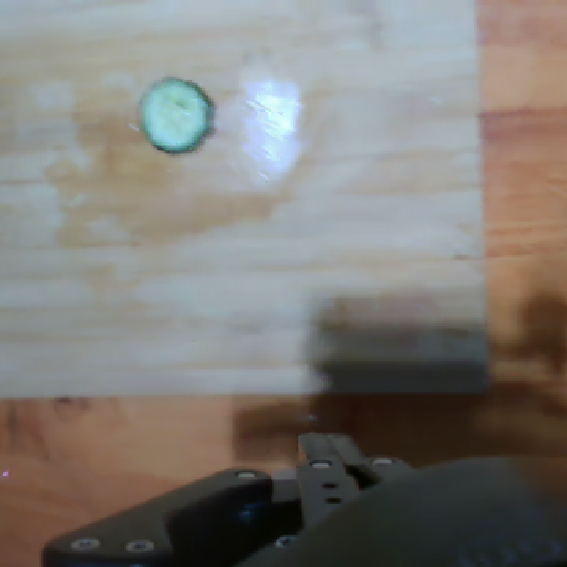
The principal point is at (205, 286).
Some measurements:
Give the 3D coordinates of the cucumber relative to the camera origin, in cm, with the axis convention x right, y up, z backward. (-1.6, 9.3, -39.3)
